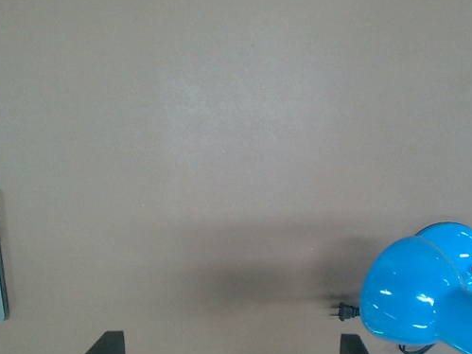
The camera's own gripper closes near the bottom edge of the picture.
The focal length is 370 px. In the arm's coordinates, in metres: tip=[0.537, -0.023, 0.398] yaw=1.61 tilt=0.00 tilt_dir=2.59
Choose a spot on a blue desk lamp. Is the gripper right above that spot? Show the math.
Blue desk lamp: at (421, 299)
Going straight down, the gripper lands at: (250, 217)
Error right in the image ≈ 0.161 m
Error up in the image ≈ -0.045 m
Image right, in the arm's axes = (cos(yaw), sin(yaw)) = (cos(1.61), sin(1.61)) = (-0.039, 0.999)
Image up, in the arm's axes = (-sin(yaw), cos(yaw)) = (-0.999, -0.039)
Move = error right * image right + error up * image up = 0.161 * (-0.039, 0.999) + (-0.045) * (-0.999, -0.039) = (0.039, 0.163) m
Target = tip + move = (0.537, -0.023) + (0.039, 0.163) = (0.576, 0.140) m
Length of the move = sqrt(0.039^2 + 0.163^2) = 0.168 m
Lined up (within 0.02 m)? 0.168 >= 0.02, so no
